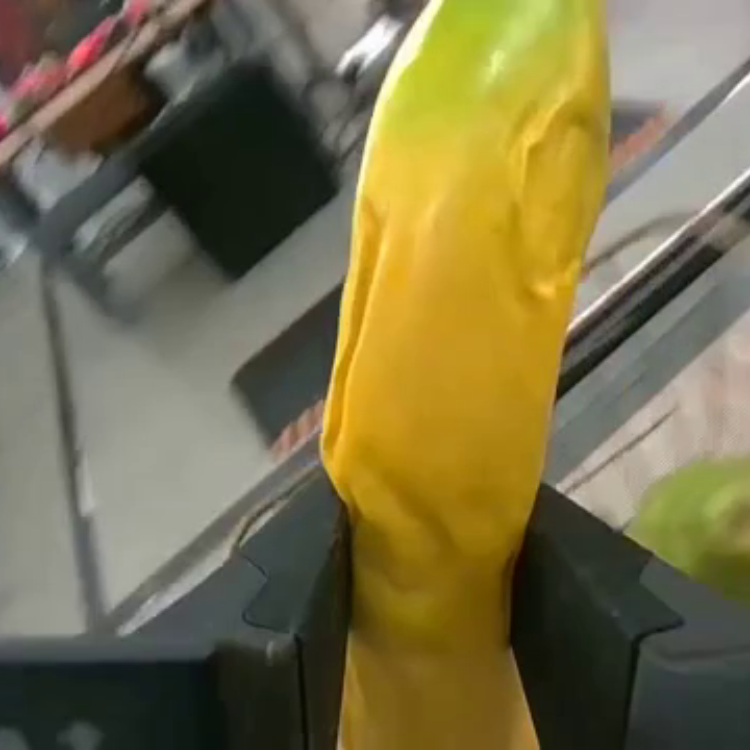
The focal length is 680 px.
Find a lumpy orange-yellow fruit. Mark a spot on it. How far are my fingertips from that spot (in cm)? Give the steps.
Where the fingertips would meet: at (424, 499), depth ~ 11.0 cm
Lumpy orange-yellow fruit: at (484, 167), depth ~ 7.3 cm
Ahead = object depth - fingertip depth = 7.3 - 11.0 = -3.7 cm
Right of the fingertips ~ 0.3 cm
Down from the fingertips ~ -4.2 cm
Total distance = sqrt(ahead**2 + right**2 + down**2) = sqrt((-3.7)**2 + 0.3**2 + (-4.2)**2) = 5.6 cm
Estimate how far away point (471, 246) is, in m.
0.075
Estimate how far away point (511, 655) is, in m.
0.092
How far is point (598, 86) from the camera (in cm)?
7.6
